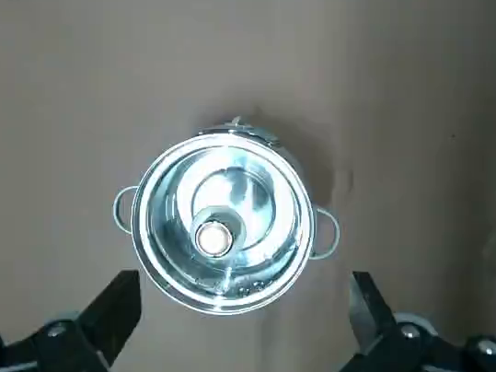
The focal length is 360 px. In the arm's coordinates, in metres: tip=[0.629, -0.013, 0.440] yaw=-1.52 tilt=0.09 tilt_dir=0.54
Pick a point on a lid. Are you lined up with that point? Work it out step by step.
Lid: at (223, 218)
Spot straight below the gripper: (275, 183)
Gap right in the image ≈ -0.059 m
Gap up in the image ≈ -0.031 m
Image right, in the arm's axes = (cos(yaw), sin(yaw)) = (cos(-1.52), sin(-1.52)) = (0.051, -0.999)
Image up, in the arm's axes = (-sin(yaw), cos(yaw)) = (0.999, 0.051)
Move = gap right · image right + gap up · image up = -0.059 · (0.051, -0.999) + (-0.031) · (0.999, 0.051) = (-0.034, 0.057) m
New position = tip + move = (0.629, -0.013) + (-0.034, 0.057) = (0.595, 0.044) m
Distance to move = √((-0.034)² + 0.057²) = 0.066 m
Lined up (within 0.02 m)? 0.066 ≥ 0.02, so no
